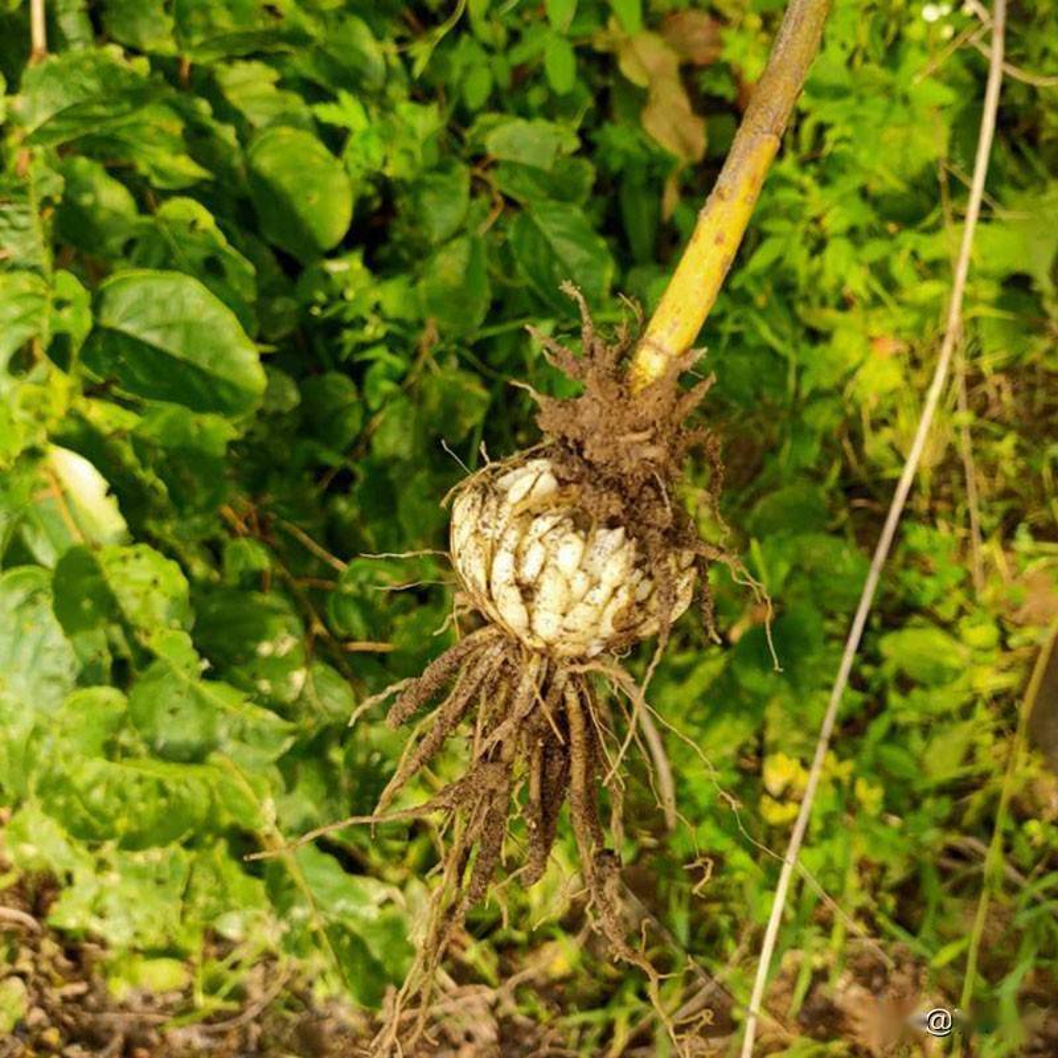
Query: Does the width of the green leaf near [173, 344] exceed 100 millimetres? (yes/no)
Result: No
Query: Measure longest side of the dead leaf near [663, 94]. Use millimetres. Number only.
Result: 66
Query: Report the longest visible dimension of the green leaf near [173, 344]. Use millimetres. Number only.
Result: 72
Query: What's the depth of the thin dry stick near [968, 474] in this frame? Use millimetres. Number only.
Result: 847
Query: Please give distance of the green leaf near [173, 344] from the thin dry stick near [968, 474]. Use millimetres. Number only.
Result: 420
